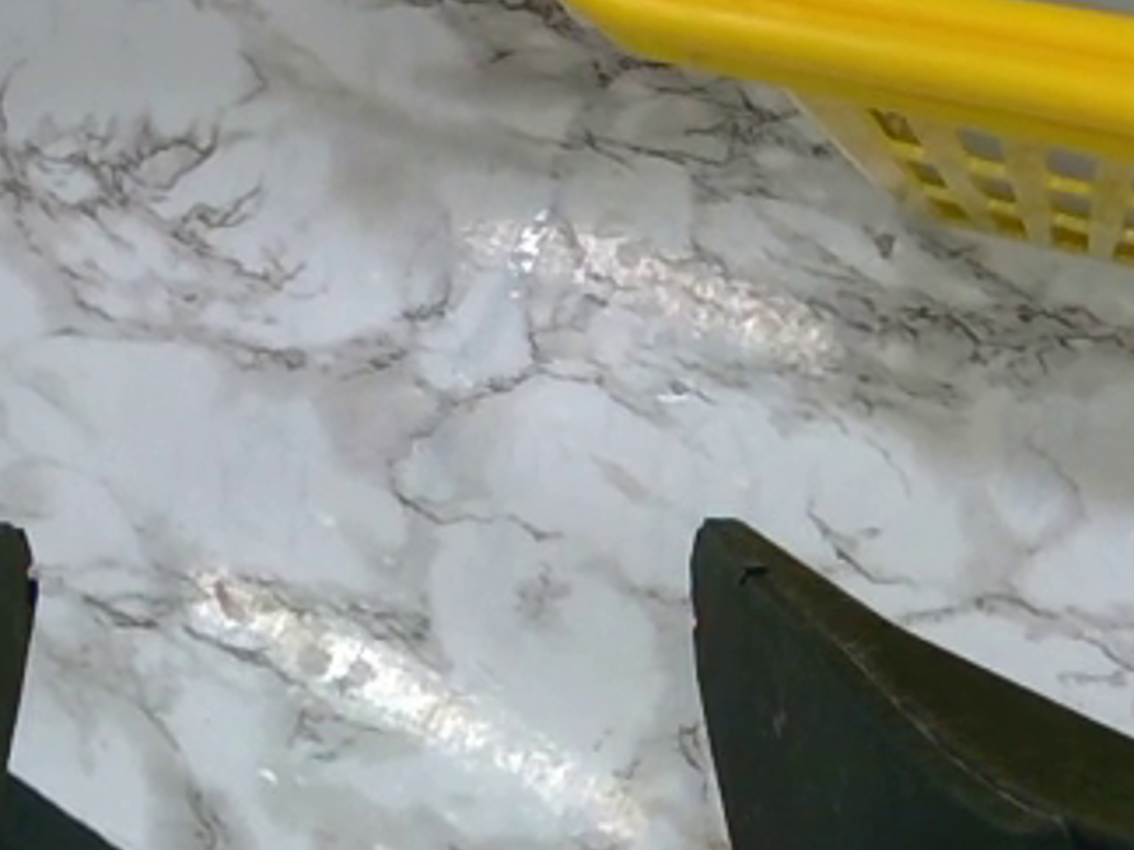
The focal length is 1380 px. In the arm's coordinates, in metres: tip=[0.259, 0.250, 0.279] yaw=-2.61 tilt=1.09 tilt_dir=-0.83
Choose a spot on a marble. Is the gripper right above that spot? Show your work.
Marble: at (358, 557)
Spot straight below the gripper: (735, 582)
Error right in the image ≈ -0.117 m
Error up in the image ≈ 0.011 m
Image right, in the arm's axes = (cos(yaw), sin(yaw)) = (cos(-2.61), sin(-2.61)) = (-0.862, -0.507)
Image up, in the arm's axes = (-sin(yaw), cos(yaw)) = (0.507, -0.862)
Move = error right · image right + error up · image up = -0.117 · (-0.862, -0.507) + 0.011 · (0.507, -0.862) = (0.106, 0.050) m
Goal = tip + move = (0.259, 0.250) + (0.106, 0.050) = (0.365, 0.300) m
Length of the move = √(0.106² + 0.050²) = 0.117 m
Lined up (within 0.02 m)? 0.117 ≥ 0.02, so no
